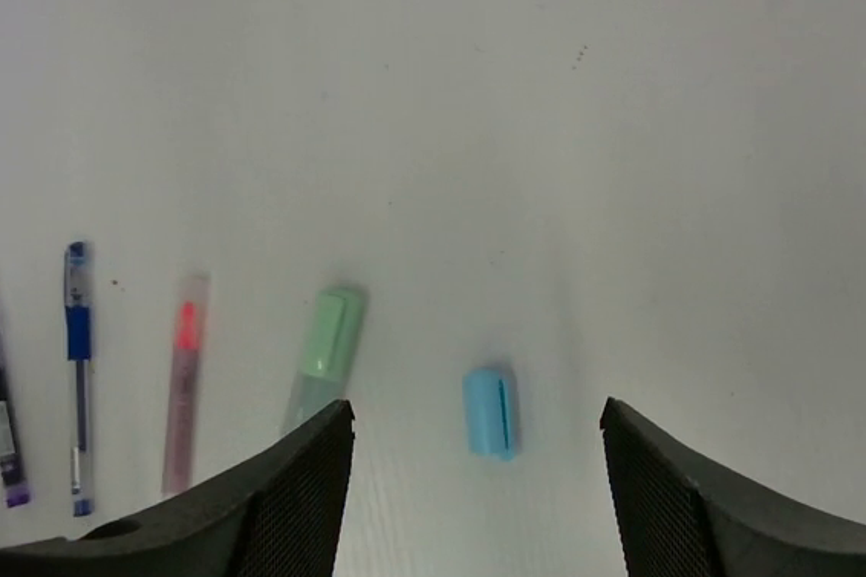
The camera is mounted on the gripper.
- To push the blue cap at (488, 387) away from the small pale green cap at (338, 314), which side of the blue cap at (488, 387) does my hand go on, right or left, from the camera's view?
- left
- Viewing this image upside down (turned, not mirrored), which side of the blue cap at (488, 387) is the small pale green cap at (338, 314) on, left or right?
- right
